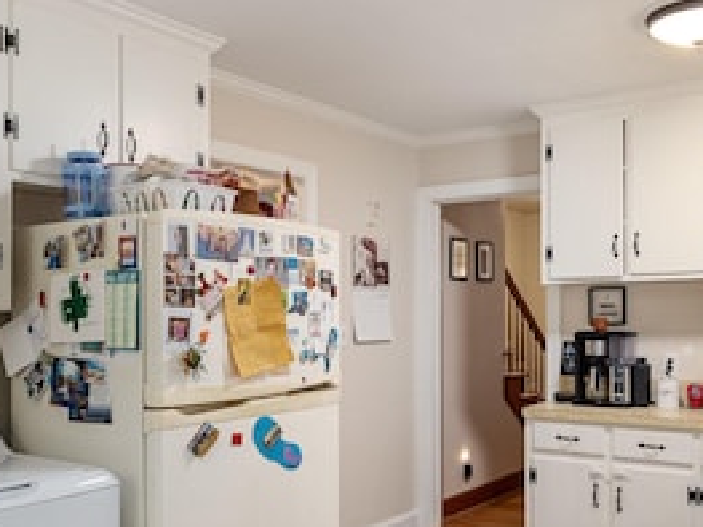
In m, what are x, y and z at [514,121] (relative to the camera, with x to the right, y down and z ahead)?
(0.93, -0.79, 4.58)

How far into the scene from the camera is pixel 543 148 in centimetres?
421

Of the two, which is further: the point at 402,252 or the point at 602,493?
the point at 402,252

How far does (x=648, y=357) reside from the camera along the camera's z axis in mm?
4150

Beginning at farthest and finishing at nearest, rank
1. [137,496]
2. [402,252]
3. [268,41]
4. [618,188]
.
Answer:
[402,252] → [618,188] → [268,41] → [137,496]

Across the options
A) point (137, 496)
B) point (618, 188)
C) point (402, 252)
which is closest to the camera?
point (137, 496)

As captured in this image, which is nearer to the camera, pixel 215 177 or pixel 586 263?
pixel 215 177

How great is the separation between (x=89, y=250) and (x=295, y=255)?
2.12ft

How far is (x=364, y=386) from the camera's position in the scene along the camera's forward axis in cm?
450

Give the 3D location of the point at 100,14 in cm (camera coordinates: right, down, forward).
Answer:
(-87, -86, 291)

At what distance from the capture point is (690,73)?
12.1 ft

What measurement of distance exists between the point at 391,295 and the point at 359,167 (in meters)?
0.77

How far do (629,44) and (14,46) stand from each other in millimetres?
2282

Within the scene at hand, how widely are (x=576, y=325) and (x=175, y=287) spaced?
107 inches

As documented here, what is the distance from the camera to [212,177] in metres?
2.60

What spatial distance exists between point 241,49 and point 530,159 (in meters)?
1.94

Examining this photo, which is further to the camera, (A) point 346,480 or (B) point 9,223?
(A) point 346,480

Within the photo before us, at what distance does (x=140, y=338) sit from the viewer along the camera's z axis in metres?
2.35

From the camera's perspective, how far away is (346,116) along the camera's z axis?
440 centimetres

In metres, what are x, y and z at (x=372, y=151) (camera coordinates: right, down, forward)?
(0.13, -0.63, 4.68)

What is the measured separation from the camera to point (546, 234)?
418cm

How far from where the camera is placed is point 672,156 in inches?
151

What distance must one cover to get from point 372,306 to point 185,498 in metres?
2.34
